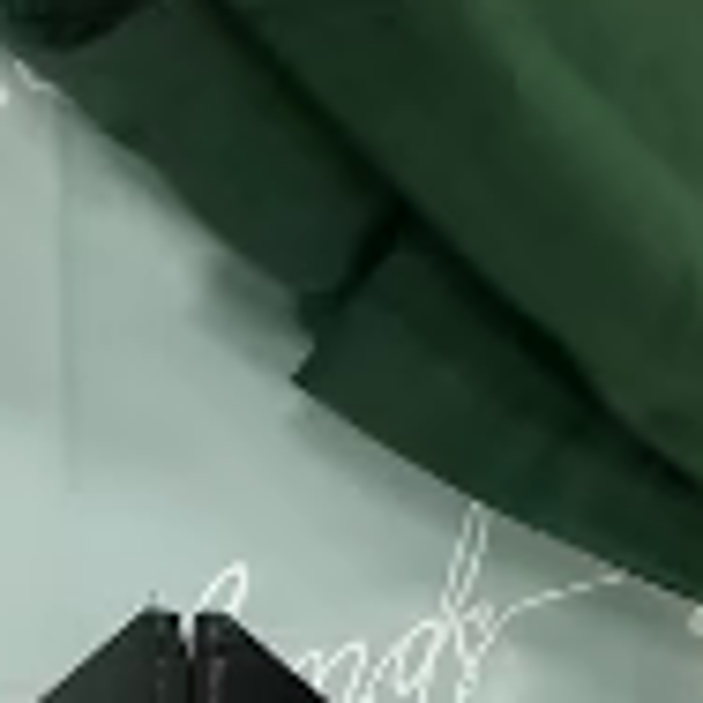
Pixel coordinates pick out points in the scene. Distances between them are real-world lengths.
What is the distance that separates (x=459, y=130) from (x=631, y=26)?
61 millimetres

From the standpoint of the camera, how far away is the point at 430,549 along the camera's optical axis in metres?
0.370

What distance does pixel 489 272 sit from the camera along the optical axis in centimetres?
33.8

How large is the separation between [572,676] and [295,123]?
0.154m

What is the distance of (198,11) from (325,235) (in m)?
0.052

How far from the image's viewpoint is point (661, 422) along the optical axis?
14.13 inches

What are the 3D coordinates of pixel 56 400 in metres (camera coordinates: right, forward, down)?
(-0.051, 0.306, 0.008)

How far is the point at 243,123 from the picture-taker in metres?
0.311

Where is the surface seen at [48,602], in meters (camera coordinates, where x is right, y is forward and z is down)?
(-0.053, 0.310, 0.044)

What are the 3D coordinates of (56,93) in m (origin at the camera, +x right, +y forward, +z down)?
(-0.049, 0.299, -0.043)

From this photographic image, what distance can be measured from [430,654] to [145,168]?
0.125 m

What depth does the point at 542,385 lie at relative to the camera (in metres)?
0.357

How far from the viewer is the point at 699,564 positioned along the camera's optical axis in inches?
15.11

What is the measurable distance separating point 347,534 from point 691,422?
0.235 ft

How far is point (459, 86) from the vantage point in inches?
12.25

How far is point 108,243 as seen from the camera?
309mm

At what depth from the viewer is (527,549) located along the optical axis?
1.274 ft

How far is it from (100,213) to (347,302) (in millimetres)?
53
